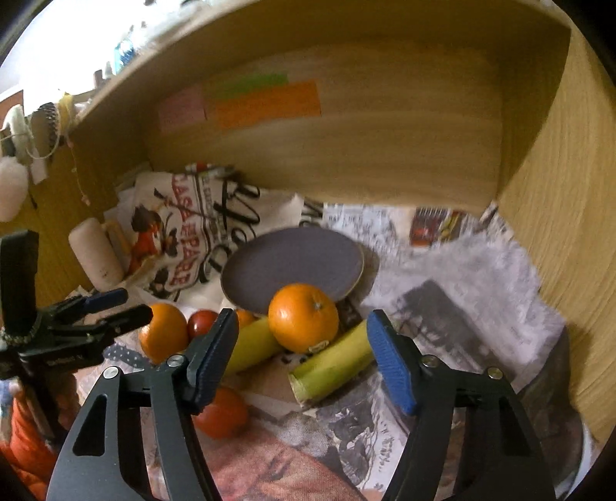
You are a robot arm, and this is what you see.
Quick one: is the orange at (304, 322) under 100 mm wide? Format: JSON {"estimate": true}
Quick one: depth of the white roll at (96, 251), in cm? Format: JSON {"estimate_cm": 33.6}
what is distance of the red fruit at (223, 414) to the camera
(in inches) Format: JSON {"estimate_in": 5.6}
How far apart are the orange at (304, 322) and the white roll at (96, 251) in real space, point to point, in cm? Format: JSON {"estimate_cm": 43.5}
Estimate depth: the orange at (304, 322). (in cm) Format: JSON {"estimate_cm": 18.3}
